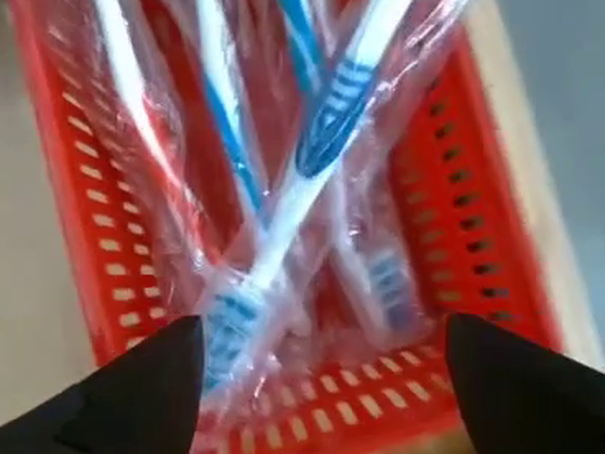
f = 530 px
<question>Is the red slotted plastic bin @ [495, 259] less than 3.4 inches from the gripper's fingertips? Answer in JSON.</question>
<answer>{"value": true}</answer>
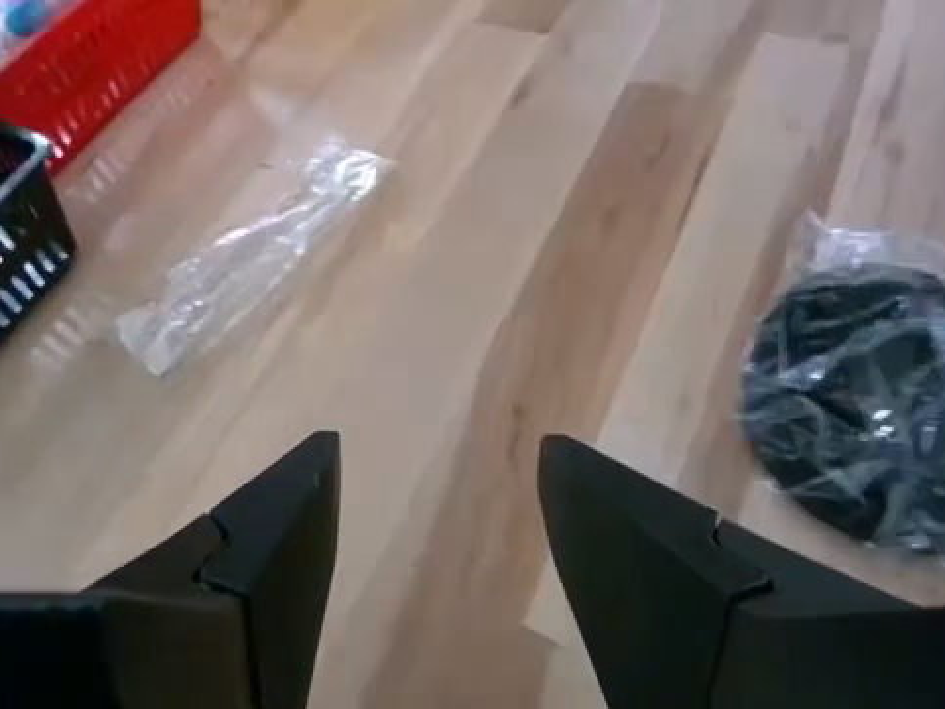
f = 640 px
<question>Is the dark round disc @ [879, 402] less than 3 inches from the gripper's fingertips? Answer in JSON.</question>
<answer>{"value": false}</answer>
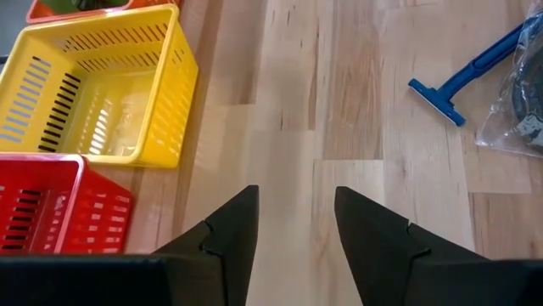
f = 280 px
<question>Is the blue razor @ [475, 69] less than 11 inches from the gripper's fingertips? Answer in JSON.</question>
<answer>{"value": true}</answer>
